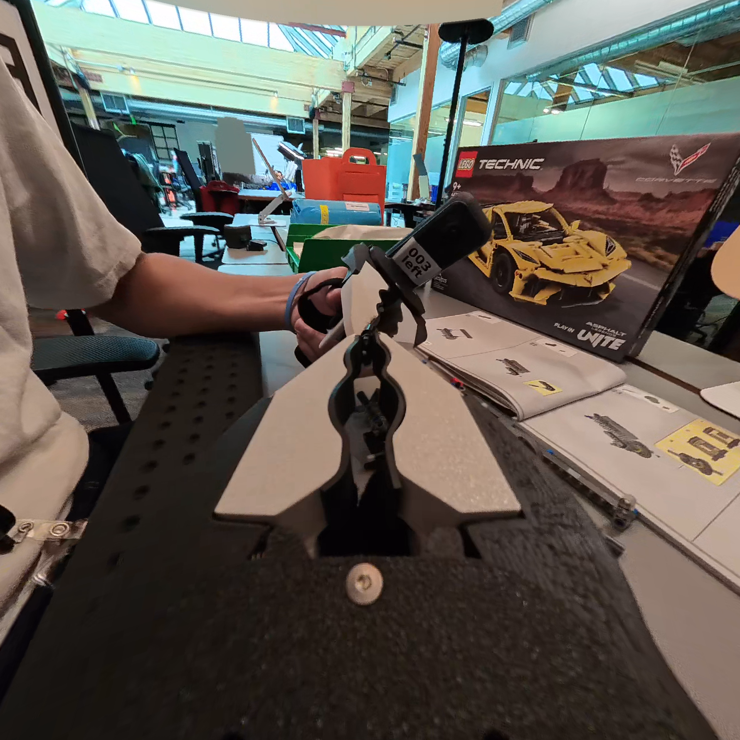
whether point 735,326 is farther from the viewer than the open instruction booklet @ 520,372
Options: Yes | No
Yes
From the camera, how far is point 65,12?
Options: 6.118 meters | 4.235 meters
4.235 meters
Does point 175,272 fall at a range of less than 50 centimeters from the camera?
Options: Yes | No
Yes
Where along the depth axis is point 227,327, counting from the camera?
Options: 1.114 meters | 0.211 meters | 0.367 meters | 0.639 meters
0.367 meters
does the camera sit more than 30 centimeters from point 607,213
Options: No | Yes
Yes
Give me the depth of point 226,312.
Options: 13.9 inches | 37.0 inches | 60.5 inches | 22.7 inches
13.9 inches
